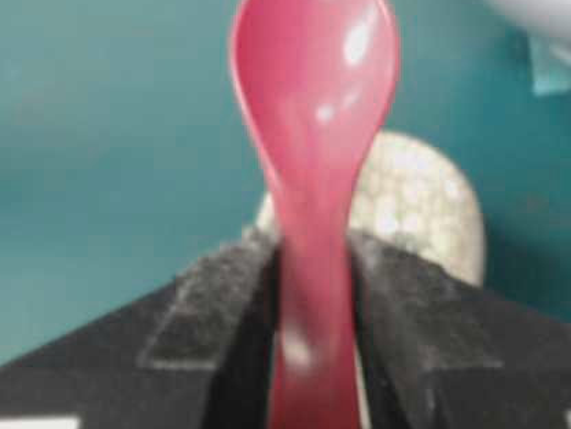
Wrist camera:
Query: Looking from the camera, how much further away is the surface at 136,138 than the surface at 542,389? Report lengths in inches. Return JSON.
Result: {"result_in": 9.4}
Query: Would you say the bowl at pixel 555,7 or the surface at 497,25 is farther from the camera? Return JSON.
Result: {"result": "surface at 497,25"}
Query: Give me the depth of the surface at 556,211. Report lengths in inches. Return JSON.
Result: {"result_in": 10.7}
Query: Along the viewing direction, how far away is the surface at 442,68? Report lengths in inches. Return JSON.
Result: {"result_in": 12.5}
Query: Find the distance between the surface at 518,172 and the camera. Report lengths in inches. Return JSON.
Result: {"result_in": 11.1}
Query: From where this photo was taken, how far away is the surface at 434,154? Report lengths in inches. Return JSON.
Result: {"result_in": 9.9}
